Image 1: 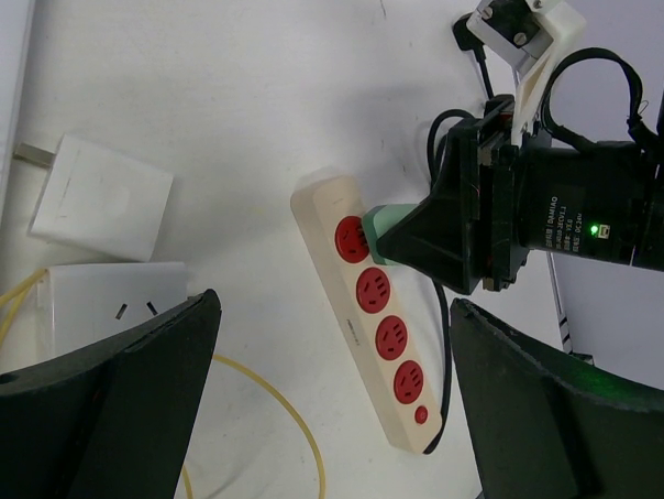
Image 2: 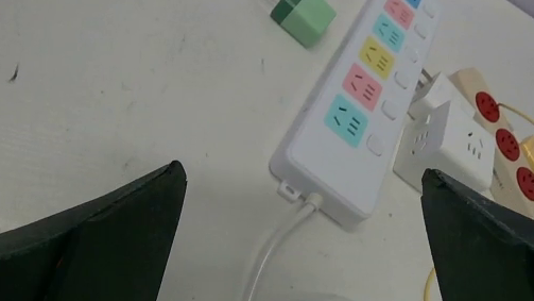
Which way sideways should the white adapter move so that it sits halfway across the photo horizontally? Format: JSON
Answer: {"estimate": "left"}
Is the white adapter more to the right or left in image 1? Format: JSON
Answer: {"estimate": "left"}
